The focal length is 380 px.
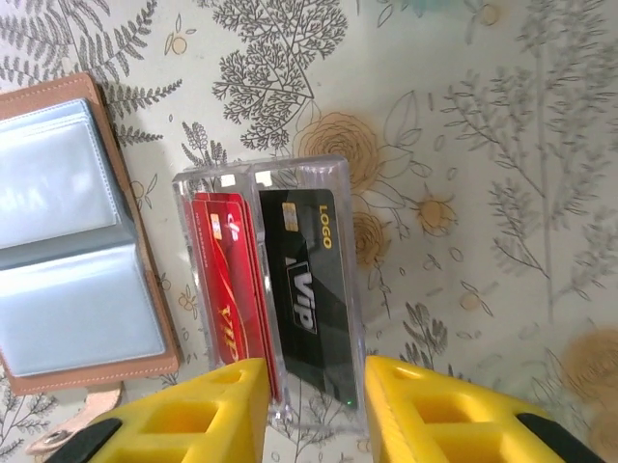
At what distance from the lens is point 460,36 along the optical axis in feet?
0.540

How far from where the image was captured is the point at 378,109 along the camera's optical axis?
174 millimetres

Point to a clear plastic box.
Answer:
(261, 166)

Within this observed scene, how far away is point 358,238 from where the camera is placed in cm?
18.7

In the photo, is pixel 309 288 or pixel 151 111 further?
pixel 151 111

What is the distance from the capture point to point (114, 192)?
0.601 ft

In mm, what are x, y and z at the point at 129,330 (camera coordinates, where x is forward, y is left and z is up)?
(198, 96, -53)

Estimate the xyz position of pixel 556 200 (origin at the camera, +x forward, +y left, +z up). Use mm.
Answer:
(175, -115, 15)

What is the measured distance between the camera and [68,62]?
18.2 cm

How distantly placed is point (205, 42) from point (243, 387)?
16.0 cm

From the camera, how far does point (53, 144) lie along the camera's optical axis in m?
0.181

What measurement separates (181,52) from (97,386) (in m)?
0.188

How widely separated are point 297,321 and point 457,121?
0.115 metres

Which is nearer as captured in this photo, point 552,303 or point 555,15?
point 555,15

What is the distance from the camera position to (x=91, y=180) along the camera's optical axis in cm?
18.1

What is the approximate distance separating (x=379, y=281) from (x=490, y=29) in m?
0.125

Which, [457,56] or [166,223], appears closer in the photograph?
[457,56]

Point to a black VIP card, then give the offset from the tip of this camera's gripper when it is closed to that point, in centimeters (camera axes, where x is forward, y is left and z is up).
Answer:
[304, 280], offset (5.4, 0.4, 1.6)

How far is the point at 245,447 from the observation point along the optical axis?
0.220 ft
